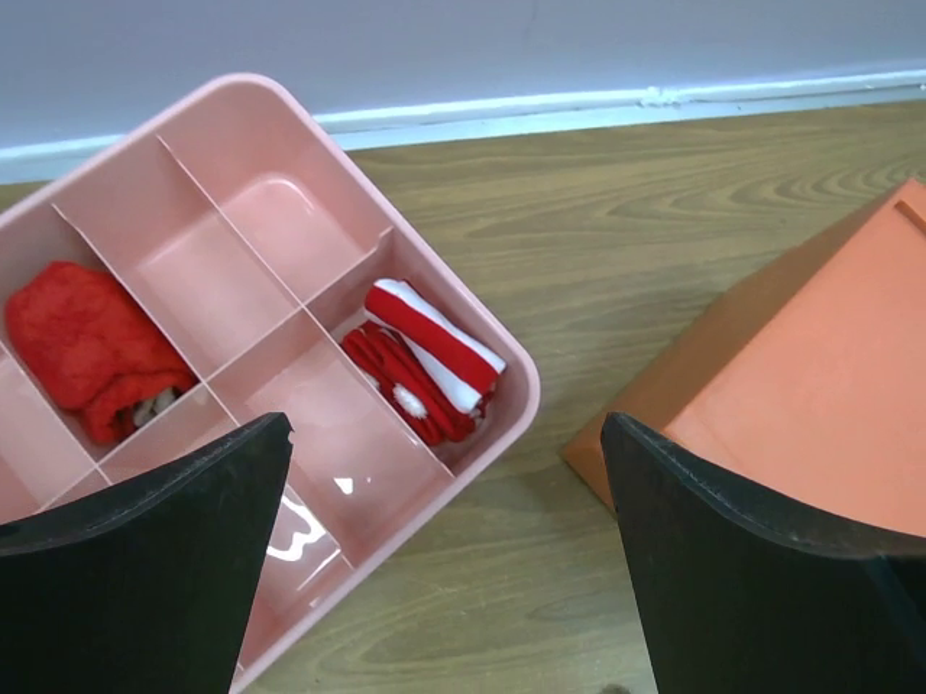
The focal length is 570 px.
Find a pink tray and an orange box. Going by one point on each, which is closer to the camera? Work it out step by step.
Pink tray: at (239, 273), depth: about 34.8 cm
Orange box: at (792, 386), depth: about 21.3 cm
Comparison: 21.3 < 34.8
Closer to the camera: orange box
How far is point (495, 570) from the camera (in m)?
0.328
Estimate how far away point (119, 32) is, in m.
0.293
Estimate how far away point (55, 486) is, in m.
0.314
